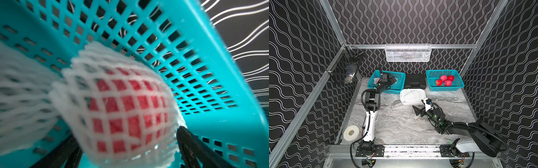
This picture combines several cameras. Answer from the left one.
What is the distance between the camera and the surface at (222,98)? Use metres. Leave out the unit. 0.11
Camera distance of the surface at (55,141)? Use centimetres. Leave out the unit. 8
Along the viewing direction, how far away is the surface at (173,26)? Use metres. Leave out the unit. 0.07
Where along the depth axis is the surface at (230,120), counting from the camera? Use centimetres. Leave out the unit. 13
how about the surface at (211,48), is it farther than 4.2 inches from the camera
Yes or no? no
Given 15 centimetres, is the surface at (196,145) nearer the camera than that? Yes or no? yes
